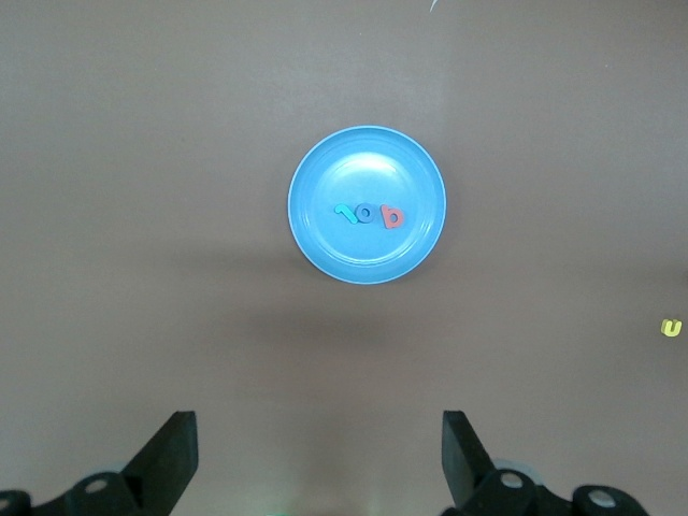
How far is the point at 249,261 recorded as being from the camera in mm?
552

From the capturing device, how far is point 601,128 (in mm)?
533

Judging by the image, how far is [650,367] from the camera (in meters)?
0.612

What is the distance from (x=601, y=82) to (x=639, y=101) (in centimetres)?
5.7

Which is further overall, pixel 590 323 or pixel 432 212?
pixel 590 323

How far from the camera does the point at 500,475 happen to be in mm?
107

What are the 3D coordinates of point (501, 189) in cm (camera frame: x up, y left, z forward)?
(9.6, -20.2, 54.6)

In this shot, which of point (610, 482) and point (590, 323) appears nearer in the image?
point (590, 323)

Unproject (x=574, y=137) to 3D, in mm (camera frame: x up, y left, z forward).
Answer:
(162, -294, 534)

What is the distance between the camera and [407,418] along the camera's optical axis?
613 mm

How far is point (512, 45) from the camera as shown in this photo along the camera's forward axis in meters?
0.507

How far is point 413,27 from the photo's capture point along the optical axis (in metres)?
0.498

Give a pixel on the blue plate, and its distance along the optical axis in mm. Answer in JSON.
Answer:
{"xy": [324, 242], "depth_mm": 542}

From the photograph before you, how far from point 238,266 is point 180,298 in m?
0.091

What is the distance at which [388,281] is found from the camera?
54.2 cm

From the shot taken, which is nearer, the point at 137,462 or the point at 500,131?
the point at 137,462

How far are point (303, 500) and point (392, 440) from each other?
0.170m

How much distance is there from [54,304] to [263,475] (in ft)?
1.255
